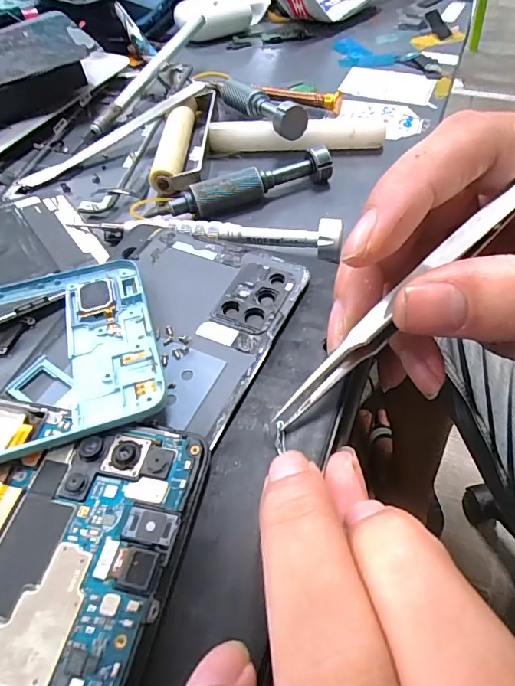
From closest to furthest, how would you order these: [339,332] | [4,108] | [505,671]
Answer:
[505,671], [339,332], [4,108]

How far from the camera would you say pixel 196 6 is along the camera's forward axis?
0.345 metres

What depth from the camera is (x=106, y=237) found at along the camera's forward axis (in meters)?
0.214

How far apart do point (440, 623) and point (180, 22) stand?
422 mm

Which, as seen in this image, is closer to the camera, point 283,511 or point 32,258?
point 283,511

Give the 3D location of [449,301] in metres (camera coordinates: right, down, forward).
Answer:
(0.051, -0.011, 0.115)

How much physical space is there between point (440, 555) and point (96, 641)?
0.076 m

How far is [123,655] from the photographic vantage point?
0.100 meters

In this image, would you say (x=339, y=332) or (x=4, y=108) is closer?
(x=339, y=332)

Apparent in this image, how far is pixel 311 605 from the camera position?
0.081 meters

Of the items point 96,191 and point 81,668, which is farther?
point 96,191

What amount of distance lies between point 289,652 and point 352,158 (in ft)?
0.763

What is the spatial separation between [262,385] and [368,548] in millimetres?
67

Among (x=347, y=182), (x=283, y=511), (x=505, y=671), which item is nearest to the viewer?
(x=505, y=671)

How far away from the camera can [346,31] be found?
34.1 cm

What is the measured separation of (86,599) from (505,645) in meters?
0.087

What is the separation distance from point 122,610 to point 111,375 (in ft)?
0.210

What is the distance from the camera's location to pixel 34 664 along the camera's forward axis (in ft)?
0.331

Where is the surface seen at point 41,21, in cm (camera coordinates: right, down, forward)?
(-14.4, -21.4, 29.4)

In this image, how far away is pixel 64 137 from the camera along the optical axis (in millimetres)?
274

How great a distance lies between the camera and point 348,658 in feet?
0.246

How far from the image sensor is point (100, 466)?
125 mm

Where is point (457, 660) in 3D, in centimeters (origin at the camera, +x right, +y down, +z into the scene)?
(3.1, 4.9, 7.0)
